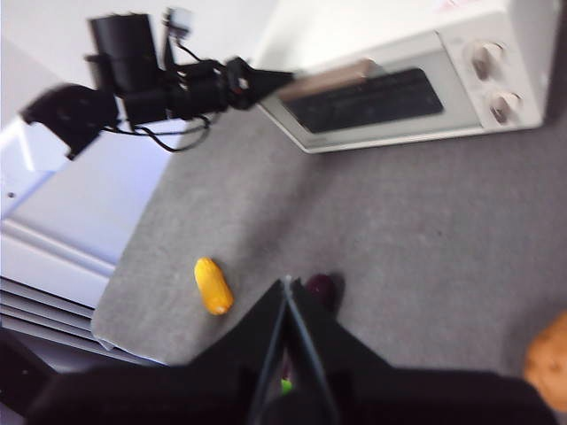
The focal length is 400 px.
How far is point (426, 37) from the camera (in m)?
0.412
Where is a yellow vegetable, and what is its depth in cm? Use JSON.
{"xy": [215, 292], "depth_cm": 66.1}
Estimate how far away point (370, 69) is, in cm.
47.9
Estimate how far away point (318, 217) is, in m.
0.651
